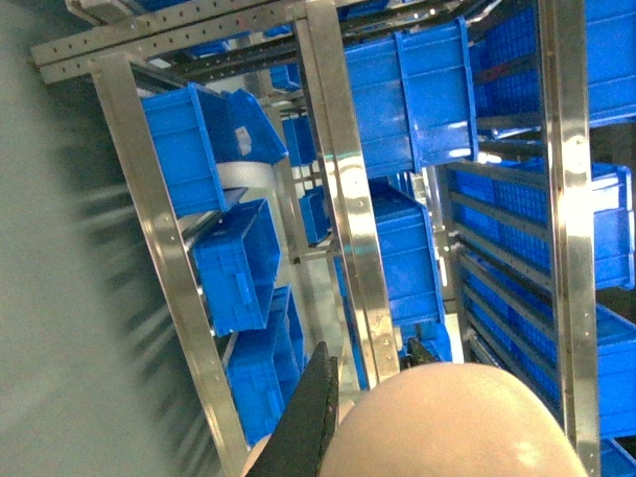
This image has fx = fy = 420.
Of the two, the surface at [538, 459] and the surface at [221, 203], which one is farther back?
The surface at [221, 203]
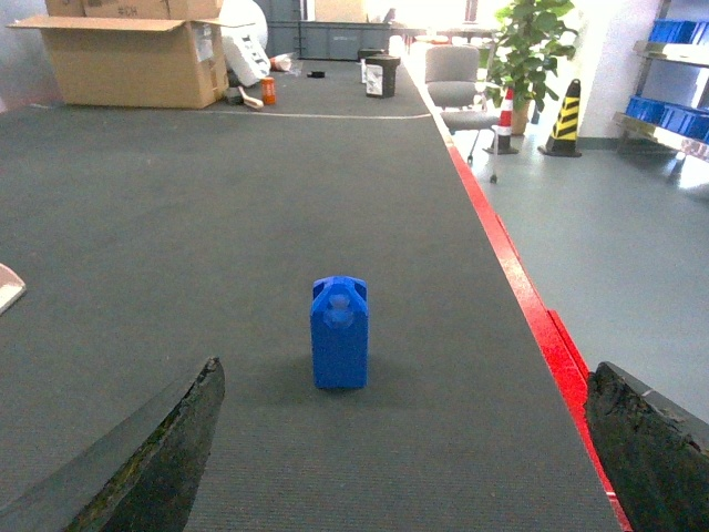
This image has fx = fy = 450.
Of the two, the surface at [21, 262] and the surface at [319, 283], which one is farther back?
The surface at [21, 262]
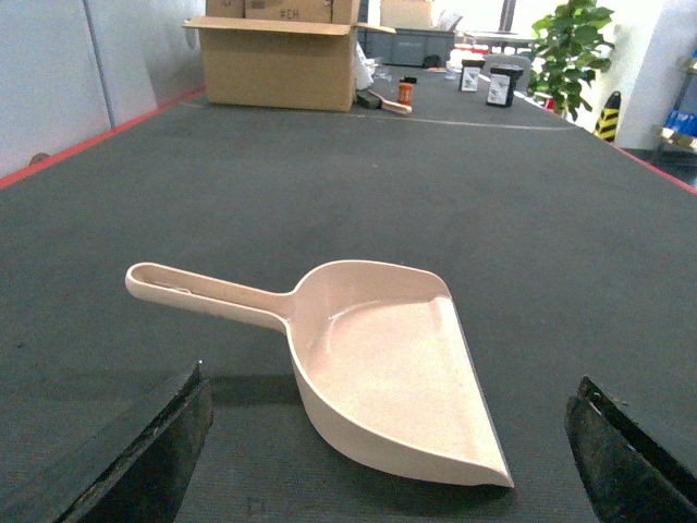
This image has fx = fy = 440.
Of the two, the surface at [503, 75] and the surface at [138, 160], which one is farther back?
The surface at [503, 75]
